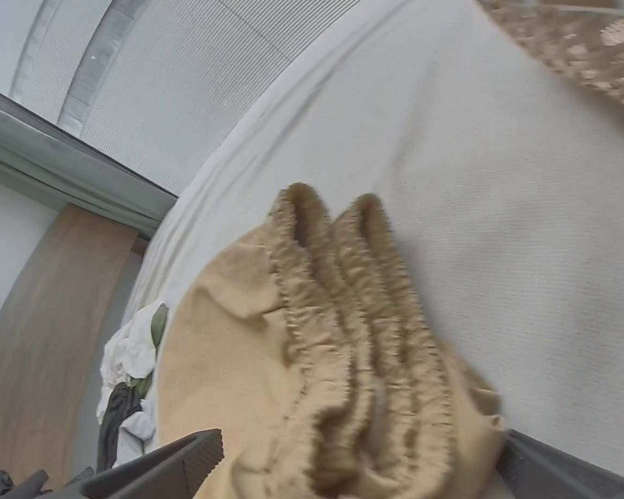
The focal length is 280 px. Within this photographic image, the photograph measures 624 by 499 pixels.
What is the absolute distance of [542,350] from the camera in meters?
0.068

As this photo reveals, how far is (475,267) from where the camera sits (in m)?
0.103

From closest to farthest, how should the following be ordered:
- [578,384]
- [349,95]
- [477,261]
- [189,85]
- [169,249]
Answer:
[578,384], [477,261], [349,95], [169,249], [189,85]

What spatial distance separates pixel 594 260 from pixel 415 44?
298mm

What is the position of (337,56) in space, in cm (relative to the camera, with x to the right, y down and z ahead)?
(3.5, -33.7, 44.6)

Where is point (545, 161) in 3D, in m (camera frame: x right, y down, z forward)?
(0.099, -0.043, 0.096)

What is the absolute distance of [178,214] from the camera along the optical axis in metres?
0.950

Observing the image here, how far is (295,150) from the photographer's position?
33.6 centimetres

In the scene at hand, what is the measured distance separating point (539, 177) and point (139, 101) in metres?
1.397

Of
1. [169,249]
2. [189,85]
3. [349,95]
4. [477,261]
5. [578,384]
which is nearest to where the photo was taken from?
[578,384]

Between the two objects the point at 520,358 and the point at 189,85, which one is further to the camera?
the point at 189,85

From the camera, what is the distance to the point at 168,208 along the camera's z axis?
1.305 m

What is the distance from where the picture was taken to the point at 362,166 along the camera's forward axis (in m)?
0.206

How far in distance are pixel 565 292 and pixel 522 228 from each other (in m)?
0.033

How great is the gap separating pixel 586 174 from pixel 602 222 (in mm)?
24

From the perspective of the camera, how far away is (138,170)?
1242 mm

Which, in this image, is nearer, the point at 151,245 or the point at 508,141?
the point at 508,141

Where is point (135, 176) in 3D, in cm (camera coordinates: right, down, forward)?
(-81.7, -35.5, 120.8)

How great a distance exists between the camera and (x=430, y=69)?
0.211 m

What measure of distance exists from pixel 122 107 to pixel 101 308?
83.3cm

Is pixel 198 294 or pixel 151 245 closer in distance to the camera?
pixel 198 294

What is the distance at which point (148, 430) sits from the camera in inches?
13.21

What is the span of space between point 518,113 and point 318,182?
16.4cm
